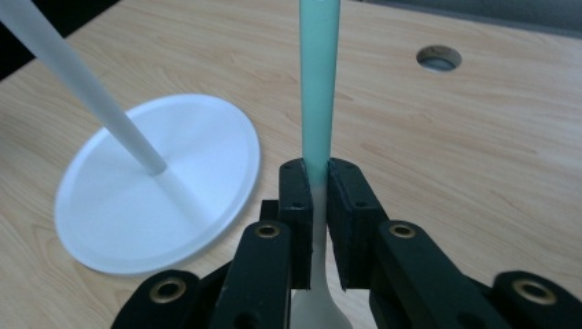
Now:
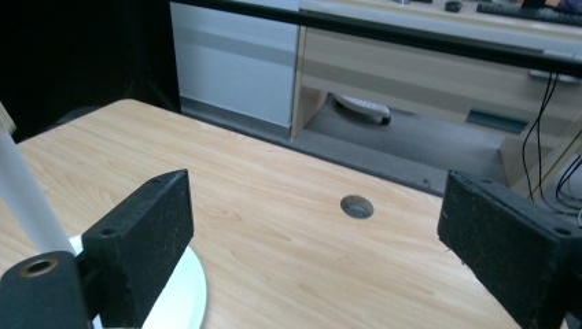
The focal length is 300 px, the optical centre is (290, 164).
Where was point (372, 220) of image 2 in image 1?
[459, 72]
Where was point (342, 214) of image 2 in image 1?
[418, 68]
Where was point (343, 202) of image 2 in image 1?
[421, 54]
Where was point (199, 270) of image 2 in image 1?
[252, 132]
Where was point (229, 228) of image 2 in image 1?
[283, 91]
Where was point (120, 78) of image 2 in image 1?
out of view
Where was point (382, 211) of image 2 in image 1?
[473, 61]
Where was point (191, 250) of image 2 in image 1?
[243, 114]
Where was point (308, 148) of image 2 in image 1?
hidden
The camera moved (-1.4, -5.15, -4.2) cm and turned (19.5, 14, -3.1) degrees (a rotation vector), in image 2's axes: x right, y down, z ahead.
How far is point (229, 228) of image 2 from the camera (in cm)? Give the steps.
Same point in image 1: (283, 91)
Lens distortion: small
Without the rotation = (283, 91) rotated by (-19.5, -14, 3.1) degrees = (209, 192)
Shift in y = 192 - 228 = -36 px
Pixels from centre = 192 - 164 = 28 px
Depth = (focal length × move down - pixels from centre × move ahead) / shift = (300 × (-5.15) - 28 × (-4.2)) / (-36) = (-1545 - (-117.6)) / (-36) = -1427.4 / (-36) = 39.7 cm
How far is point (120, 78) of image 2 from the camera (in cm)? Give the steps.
Same point in image 1: out of view, so can't triangulate
Estimated depth ≈ 168.1 cm
